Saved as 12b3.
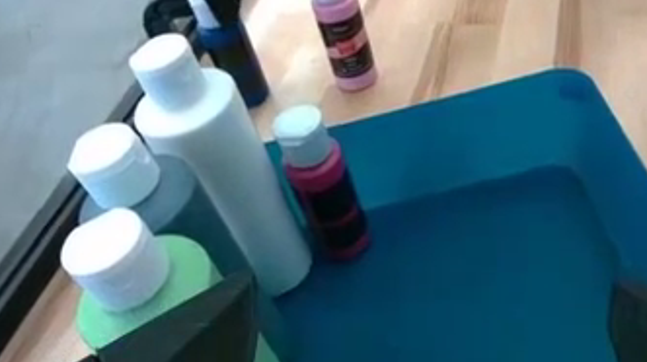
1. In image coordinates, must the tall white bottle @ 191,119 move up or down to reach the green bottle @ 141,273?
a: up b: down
b
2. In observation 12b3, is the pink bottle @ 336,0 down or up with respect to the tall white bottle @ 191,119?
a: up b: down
a
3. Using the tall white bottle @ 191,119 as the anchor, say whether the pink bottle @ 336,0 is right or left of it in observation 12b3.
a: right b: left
a
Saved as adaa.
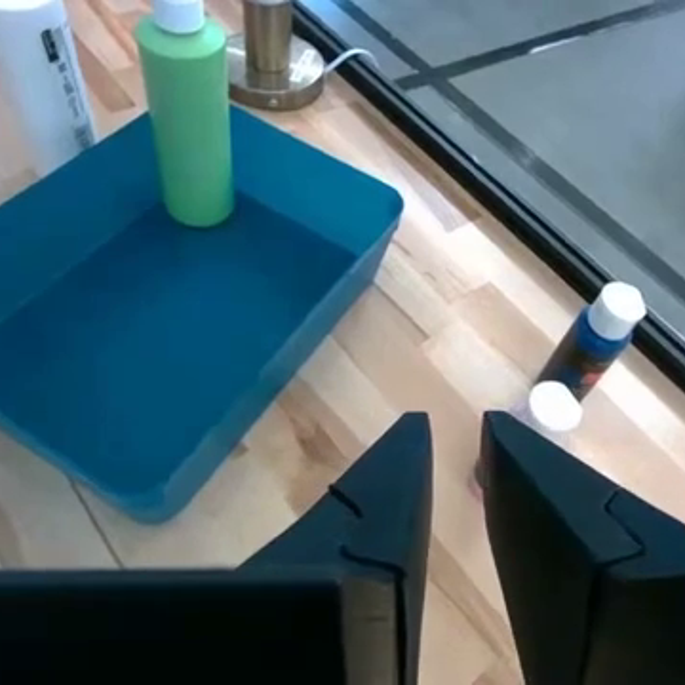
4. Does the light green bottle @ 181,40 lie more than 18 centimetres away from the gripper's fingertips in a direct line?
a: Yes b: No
a
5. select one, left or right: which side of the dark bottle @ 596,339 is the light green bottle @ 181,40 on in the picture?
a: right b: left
b
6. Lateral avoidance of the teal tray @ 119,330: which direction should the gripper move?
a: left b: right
b
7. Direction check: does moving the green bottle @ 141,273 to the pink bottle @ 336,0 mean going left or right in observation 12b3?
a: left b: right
b
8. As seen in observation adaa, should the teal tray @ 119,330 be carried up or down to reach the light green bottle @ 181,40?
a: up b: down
a
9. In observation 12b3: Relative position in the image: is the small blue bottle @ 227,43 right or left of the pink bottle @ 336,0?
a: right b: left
b
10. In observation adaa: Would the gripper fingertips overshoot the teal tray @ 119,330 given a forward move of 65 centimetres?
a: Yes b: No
a
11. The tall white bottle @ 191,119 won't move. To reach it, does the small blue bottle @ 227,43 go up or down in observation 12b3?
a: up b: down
b
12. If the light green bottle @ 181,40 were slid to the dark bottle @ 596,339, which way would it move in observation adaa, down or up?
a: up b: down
b
